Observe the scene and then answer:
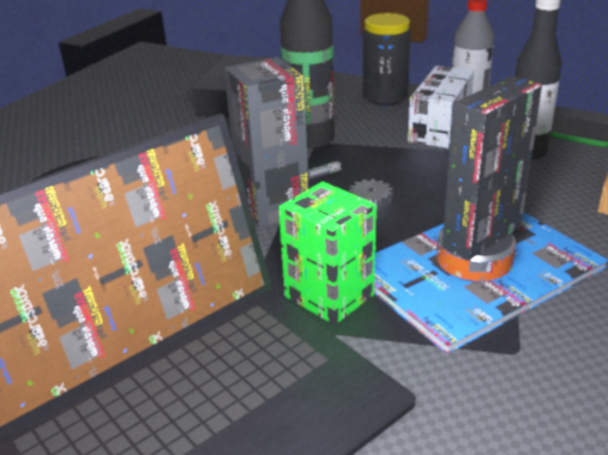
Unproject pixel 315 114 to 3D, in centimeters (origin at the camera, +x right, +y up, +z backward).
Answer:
(1.8, 16.9, -105.0)

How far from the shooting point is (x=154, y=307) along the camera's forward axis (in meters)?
0.688

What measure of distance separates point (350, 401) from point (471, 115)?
28.8cm

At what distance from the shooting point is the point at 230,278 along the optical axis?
2.420 feet

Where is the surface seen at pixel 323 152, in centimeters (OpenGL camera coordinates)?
(2.9, 11.3, -106.4)

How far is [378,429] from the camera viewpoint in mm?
607

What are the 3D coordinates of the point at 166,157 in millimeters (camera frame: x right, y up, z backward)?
(-132, 67, -676)

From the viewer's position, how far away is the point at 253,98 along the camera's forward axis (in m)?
0.803

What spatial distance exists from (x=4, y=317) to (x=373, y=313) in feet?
1.180

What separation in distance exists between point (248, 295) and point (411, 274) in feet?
0.600

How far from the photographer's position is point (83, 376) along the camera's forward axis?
0.653 m

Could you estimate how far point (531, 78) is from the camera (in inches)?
37.72

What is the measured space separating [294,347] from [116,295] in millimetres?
177

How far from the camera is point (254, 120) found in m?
0.818

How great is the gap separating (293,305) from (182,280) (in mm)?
121

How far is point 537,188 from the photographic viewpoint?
3.128 ft

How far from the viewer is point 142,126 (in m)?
1.169
